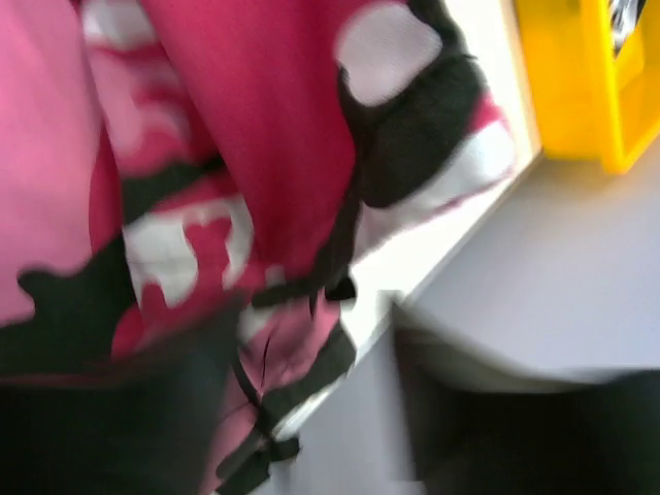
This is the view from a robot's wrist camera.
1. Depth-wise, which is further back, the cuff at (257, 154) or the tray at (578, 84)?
The tray
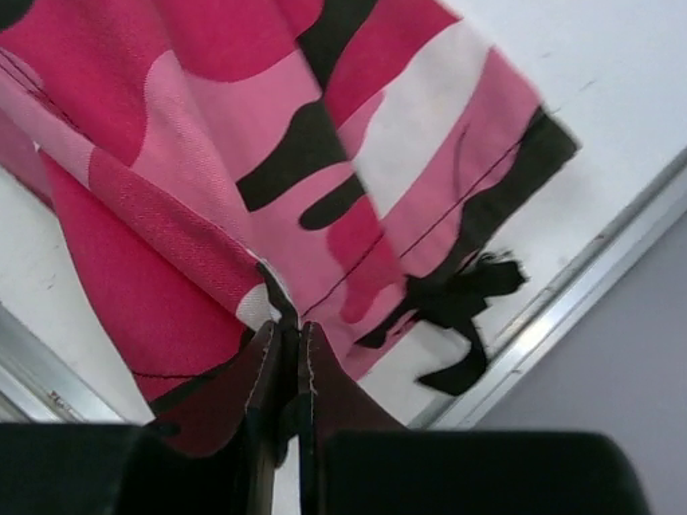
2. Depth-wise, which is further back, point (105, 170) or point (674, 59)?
Point (674, 59)
